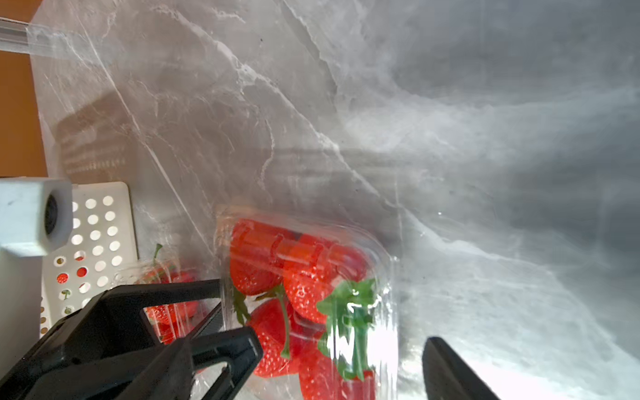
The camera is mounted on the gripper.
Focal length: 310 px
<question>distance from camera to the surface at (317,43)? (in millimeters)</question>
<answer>158 millimeters</answer>
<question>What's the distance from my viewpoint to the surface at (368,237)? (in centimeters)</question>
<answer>15.9 centimeters</answer>
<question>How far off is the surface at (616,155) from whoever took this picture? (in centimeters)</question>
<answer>10.0 centimeters</answer>
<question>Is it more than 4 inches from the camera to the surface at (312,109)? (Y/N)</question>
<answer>Y</answer>
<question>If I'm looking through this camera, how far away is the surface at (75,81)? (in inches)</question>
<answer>15.1 inches</answer>
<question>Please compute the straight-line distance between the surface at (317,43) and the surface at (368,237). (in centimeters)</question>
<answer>9.7 centimeters</answer>
